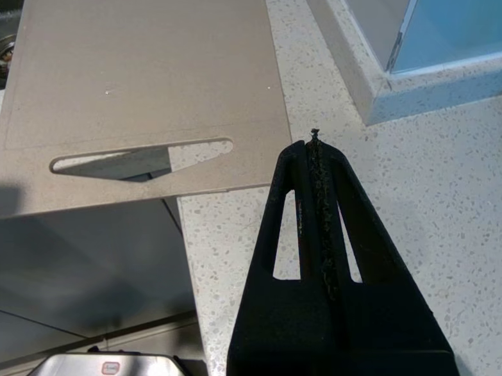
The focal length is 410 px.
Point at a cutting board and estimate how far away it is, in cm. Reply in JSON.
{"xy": [145, 69], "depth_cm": 39.7}
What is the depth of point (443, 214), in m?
0.324
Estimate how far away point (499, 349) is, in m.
0.274
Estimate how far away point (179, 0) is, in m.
0.441
